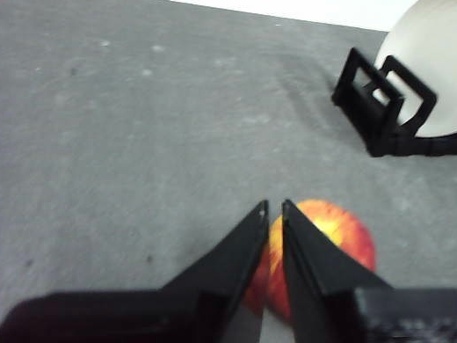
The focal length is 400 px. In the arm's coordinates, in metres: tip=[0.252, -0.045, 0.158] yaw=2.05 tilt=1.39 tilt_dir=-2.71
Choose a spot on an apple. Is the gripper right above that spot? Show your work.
Apple: pixel (349, 235)
Going straight down, the gripper lands: below the picture
Offset right in the picture ≈ 0.066 m
Offset up in the picture ≈ 0.093 m
Picture right, in the arm's axes = (cos(yaw), sin(yaw)) = (cos(2.05), sin(2.05)) = (-0.461, 0.887)
Picture up, in the arm's axes = (-sin(yaw), cos(yaw)) = (-0.887, -0.461)
Move = offset right · picture right + offset up · picture up = 0.066 · (-0.461, 0.887) + 0.093 · (-0.887, -0.461) = (-0.113, 0.016) m
Goal = tip + move = (0.252, -0.045) + (-0.113, 0.016) = (0.139, -0.029) m
Distance to move = √((-0.113)² + 0.016²) = 0.114 m
Lined up (within 0.02 m)? 0.114 ≥ 0.02, so no
